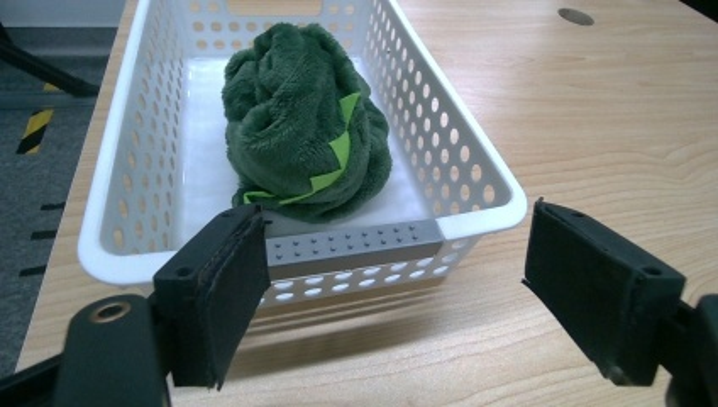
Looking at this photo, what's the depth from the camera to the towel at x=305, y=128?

around 160 mm

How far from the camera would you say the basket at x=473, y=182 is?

around 189 mm

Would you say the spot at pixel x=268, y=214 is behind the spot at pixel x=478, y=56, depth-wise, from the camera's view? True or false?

false

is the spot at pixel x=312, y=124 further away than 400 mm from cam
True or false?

false

